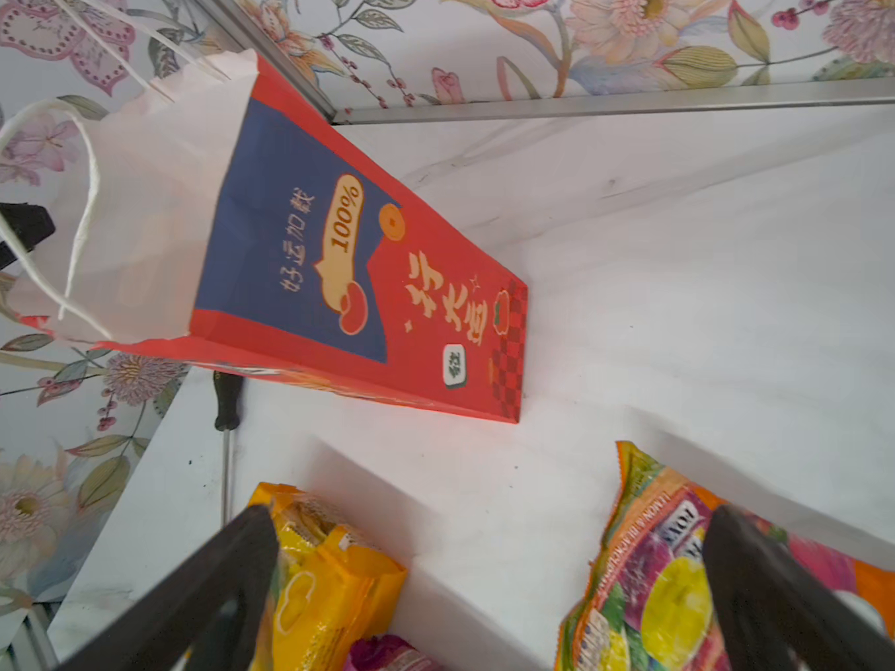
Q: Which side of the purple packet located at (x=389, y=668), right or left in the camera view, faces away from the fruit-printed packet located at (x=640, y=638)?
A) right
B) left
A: B) left
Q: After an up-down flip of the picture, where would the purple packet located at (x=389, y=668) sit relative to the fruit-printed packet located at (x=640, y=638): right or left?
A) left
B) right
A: A) left
